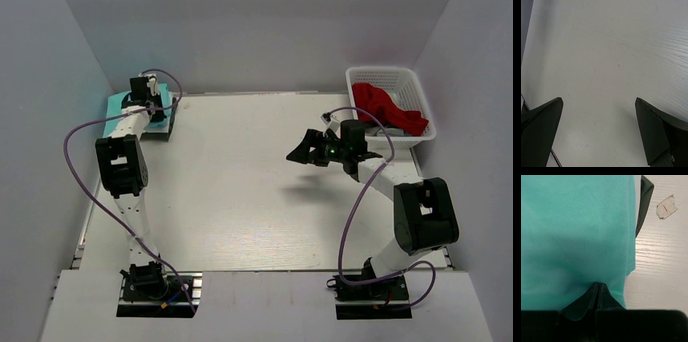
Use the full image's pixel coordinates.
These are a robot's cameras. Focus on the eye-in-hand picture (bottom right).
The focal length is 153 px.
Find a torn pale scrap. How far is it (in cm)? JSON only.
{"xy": [666, 206], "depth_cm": 19.3}
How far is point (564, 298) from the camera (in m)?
0.17
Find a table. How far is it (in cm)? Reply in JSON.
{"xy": [677, 272], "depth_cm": 20.2}
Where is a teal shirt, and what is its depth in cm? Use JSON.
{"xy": [554, 233], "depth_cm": 15.6}
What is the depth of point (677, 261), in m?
0.20
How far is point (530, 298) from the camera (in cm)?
16.9
